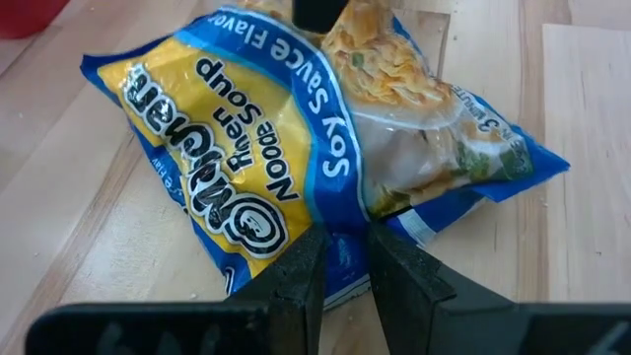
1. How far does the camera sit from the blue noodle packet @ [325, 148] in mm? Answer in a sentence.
The camera is separated from the blue noodle packet @ [325, 148] by 97 mm.
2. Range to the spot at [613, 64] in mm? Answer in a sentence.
The distance between the lens and the spot at [613, 64] is 142 mm.
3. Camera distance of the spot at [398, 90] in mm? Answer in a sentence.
The camera sees the spot at [398, 90] at a depth of 101 mm.
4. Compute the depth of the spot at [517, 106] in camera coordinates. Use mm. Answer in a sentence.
Relative to the camera, the spot at [517, 106] sits at a depth of 137 mm.
